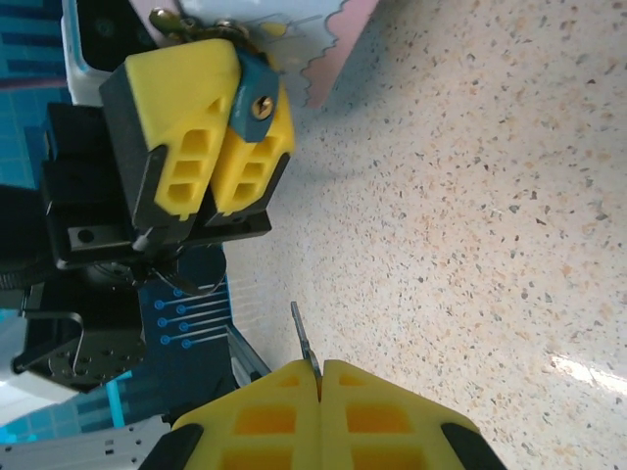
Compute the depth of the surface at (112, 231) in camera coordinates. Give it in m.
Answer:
0.163
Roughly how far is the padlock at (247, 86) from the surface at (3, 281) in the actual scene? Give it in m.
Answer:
0.173
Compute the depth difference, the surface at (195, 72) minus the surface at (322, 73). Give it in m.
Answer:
-0.022
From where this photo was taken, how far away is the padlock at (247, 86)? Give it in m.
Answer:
0.121
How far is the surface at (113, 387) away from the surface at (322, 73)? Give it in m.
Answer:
0.782
